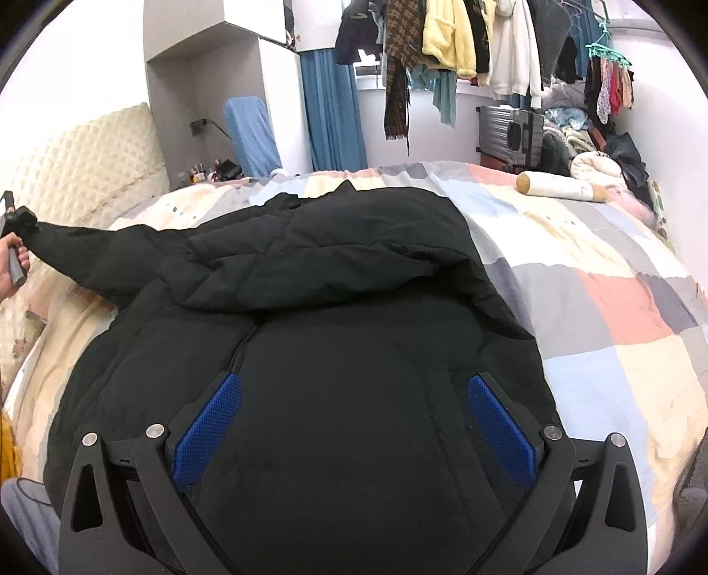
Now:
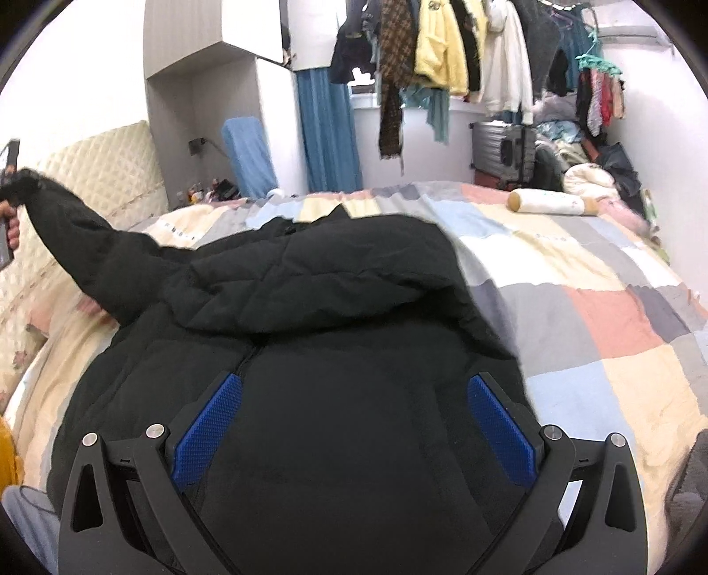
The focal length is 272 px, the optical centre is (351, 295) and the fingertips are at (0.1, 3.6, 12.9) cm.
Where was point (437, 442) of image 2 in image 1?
[453, 428]
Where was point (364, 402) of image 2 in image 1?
[375, 383]
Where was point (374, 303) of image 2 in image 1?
[384, 277]
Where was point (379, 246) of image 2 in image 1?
[390, 218]
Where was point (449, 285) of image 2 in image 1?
[465, 259]
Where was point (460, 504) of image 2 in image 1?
[477, 497]
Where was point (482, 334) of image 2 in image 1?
[498, 312]
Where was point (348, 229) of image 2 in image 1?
[356, 201]
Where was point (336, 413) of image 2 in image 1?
[343, 394]
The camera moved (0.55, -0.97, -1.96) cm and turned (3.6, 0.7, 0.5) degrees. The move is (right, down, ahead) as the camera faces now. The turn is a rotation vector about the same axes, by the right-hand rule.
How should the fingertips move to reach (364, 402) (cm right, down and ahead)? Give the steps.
In image 1: (375, 383)
Lens distortion: small
With the camera's turn undone = (375, 383) rotated by (-3.6, -0.7, -0.5) degrees = (373, 402)
Shift in x = 373 − 364 = 9 px, too small to triangulate
Estimated depth ≈ 23.1 cm
Right of the camera ≈ 1.2 cm
Down from the camera ≈ 9.6 cm
Offset = (right, down, depth) − fingertips = (1.2, 9.6, 23.1) − (0.1, 3.6, 12.9) = (1.1, 6.0, 10.2) cm
Is that point where the fingertips would close? no
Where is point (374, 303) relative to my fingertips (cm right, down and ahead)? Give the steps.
In image 1: (384, 277)
Lens distortion: small
With the camera's turn undone = (384, 277) rotated by (-3.6, -0.7, -0.5) degrees = (380, 294)
Shift in y = 294 − 303 = -9 px, too small to triangulate
Estimated depth ≈ 28.6 cm
Right of the camera = (x − centre x) × depth / focal length = (374 − 351) × 28.6 / 272 = 2.4 cm
Down from the camera = (y − centre y) × depth / focal length = (303 − 295) × 28.6 / 272 = 0.8 cm
Offset = (right, down, depth) − fingertips = (2.4, 0.8, 28.6) − (0.1, 3.6, 12.9) = (2.3, -2.8, 15.7) cm
Is that point where the fingertips would close? no
